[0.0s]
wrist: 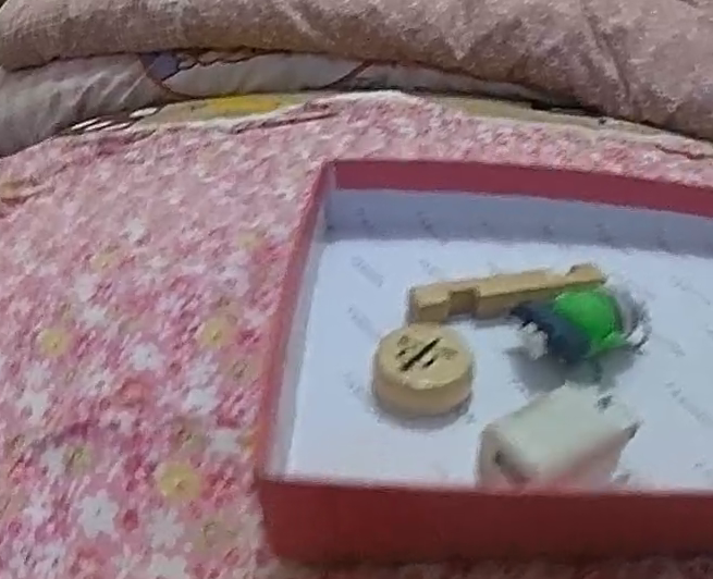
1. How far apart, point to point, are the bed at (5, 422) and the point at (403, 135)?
32.2 centimetres
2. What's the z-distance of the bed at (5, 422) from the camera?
20.0 centimetres
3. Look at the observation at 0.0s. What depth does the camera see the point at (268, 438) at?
15.6 centimetres
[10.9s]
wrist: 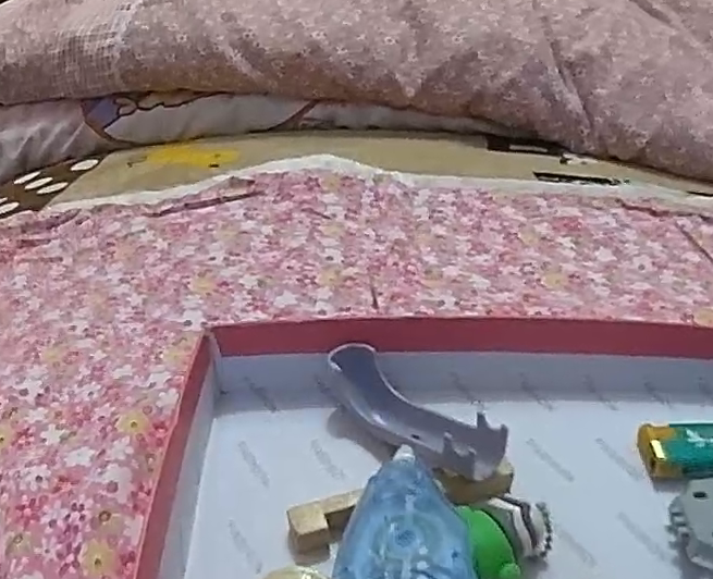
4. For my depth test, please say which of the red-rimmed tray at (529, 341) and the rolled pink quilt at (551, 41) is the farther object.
the rolled pink quilt
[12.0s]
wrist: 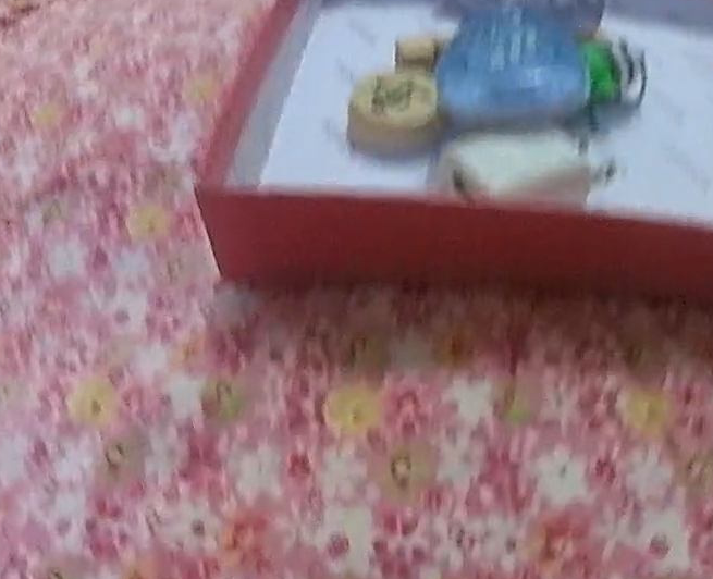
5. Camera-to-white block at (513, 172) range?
15.0 centimetres
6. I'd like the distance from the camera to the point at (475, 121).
16.4 centimetres
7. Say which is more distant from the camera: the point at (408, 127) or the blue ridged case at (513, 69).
the point at (408, 127)
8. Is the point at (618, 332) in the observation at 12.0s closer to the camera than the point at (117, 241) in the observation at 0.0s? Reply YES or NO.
YES
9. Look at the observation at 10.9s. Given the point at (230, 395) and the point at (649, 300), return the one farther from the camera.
the point at (649, 300)
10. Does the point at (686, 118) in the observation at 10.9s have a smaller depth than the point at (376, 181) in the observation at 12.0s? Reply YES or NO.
NO
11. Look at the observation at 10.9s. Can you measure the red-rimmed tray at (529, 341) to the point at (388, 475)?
8.8 centimetres
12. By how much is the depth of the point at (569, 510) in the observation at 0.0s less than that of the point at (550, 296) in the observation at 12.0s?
2.3 centimetres
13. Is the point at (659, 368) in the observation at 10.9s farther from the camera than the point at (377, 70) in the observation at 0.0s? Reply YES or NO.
NO
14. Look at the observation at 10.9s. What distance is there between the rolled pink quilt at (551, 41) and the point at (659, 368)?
48.0 centimetres
